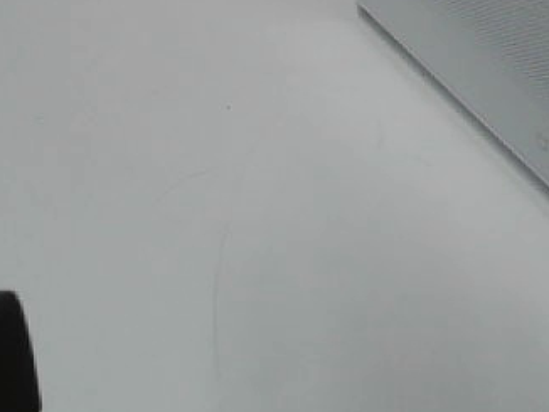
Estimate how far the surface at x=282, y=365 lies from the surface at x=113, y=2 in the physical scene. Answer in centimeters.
30.2 cm
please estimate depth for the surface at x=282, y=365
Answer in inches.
15.6 in
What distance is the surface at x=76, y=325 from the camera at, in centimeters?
42.3 cm
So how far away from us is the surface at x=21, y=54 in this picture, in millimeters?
552 mm
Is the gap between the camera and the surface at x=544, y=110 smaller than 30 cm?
no
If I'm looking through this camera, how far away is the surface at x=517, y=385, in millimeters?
377 mm
